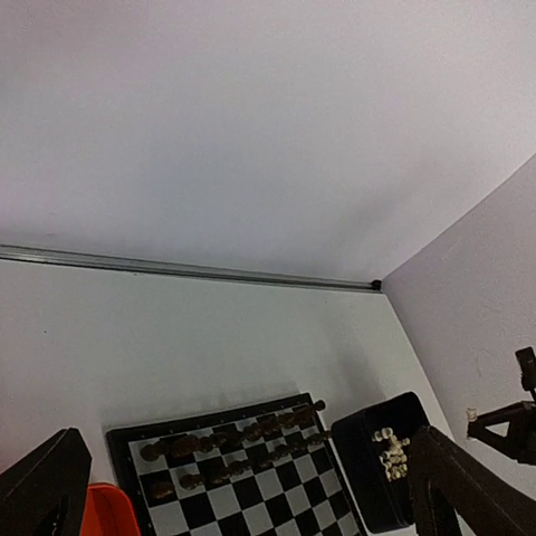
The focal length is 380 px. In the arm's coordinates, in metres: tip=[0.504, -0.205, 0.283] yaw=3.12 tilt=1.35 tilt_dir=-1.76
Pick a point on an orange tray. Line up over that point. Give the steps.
Orange tray: pixel (107, 513)
Going straight down, the gripper lands at: (54, 523)
Offset right in the picture ≈ 0.043 m
Offset up in the picture ≈ 0.022 m
Picture right, in the arm's axes = (cos(yaw), sin(yaw)) = (cos(3.12), sin(3.12)) = (-1.000, 0.022)
Picture up, in the arm's axes = (-sin(yaw), cos(yaw)) = (-0.022, -1.000)
Move = offset right × picture right + offset up × picture up = 0.043 × (-1.000, 0.022) + 0.022 × (-0.022, -1.000) = (-0.043, -0.021) m
Goal = tip + move = (0.504, -0.205) + (-0.043, -0.021) = (0.461, -0.226) m
Length of the move = √((-0.043)² + (-0.021)²) = 0.048 m
Lined up already (within 0.02 m)? 0.048 ≥ 0.02, so no
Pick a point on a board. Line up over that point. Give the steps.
Board: pixel (296, 496)
Going straight down, the gripper lands at: (54, 523)
Offset right in the picture ≈ 0.250 m
Offset up in the picture ≈ 0.072 m
Picture right, in the arm's axes = (cos(yaw), sin(yaw)) = (cos(3.12), sin(3.12)) = (-1.000, 0.022)
Picture up, in the arm's axes = (-sin(yaw), cos(yaw)) = (-0.022, -1.000)
Move = offset right × picture right + offset up × picture up = 0.250 × (-1.000, 0.022) + 0.072 × (-0.022, -1.000) = (-0.252, -0.066) m
Goal = tip + move = (0.504, -0.205) + (-0.252, -0.066) = (0.252, -0.271) m
Length of the move = √((-0.252)² + (-0.066)²) = 0.260 m
Lined up already (within 0.02 m)? 0.260 ≥ 0.02, so no
